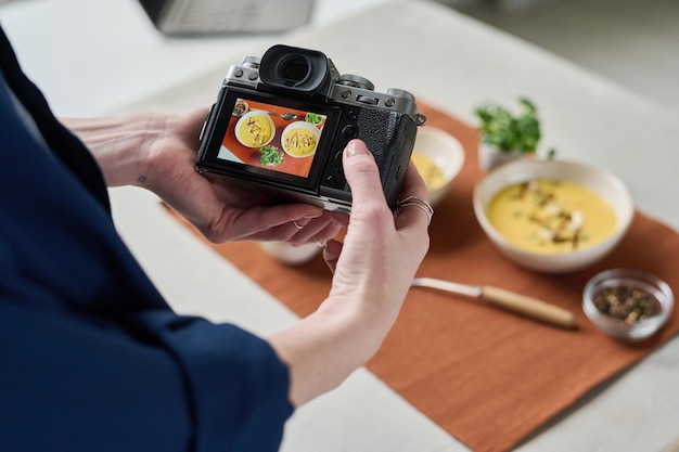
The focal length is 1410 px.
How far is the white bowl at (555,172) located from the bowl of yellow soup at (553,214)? roughly 0.06 metres
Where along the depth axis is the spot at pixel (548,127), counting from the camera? roughly 1.37 metres
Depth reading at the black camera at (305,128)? roughly 0.99 metres
